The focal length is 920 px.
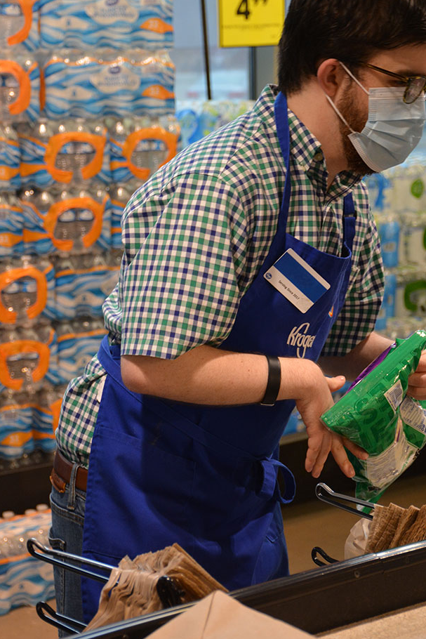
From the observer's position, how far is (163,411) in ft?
5.14

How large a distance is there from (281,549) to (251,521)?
13 centimetres

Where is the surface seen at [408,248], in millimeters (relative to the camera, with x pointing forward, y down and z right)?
(4420, -342, 941)

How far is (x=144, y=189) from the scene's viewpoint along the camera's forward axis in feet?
4.90

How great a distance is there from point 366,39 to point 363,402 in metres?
0.58

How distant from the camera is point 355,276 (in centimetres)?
180

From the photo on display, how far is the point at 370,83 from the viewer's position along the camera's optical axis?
1520mm

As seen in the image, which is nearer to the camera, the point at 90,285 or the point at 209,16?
the point at 90,285

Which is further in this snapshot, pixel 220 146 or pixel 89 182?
pixel 89 182

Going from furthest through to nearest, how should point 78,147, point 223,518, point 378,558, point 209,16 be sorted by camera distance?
point 209,16
point 78,147
point 223,518
point 378,558

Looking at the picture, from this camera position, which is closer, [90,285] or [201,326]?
[201,326]

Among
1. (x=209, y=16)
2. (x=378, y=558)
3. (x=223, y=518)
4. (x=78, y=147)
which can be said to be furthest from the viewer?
(x=209, y=16)

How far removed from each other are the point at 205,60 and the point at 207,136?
10.4ft

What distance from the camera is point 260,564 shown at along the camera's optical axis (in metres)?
1.72

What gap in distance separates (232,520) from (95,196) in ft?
7.01

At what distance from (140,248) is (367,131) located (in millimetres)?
449

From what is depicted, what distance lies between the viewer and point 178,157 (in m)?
1.52

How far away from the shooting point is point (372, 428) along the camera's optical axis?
1388 mm

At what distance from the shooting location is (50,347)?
3676 millimetres

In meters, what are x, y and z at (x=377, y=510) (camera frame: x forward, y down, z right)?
(1.36, 0.28, 0.24)

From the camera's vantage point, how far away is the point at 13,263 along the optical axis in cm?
354

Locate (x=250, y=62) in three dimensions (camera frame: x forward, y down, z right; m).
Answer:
(5.37, -1.50, 0.22)

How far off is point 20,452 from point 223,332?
8.06 ft
